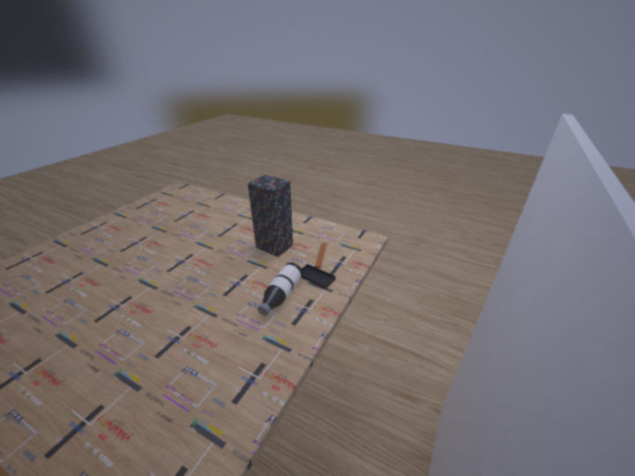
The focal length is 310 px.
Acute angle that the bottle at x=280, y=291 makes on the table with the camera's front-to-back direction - 22 deg
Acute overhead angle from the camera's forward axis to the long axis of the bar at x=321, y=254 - 9 deg
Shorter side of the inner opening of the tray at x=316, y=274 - 4.6 centimeters
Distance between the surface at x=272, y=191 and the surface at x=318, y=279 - 28.1 centimeters
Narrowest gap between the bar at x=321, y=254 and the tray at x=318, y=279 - 1.0 centimeters
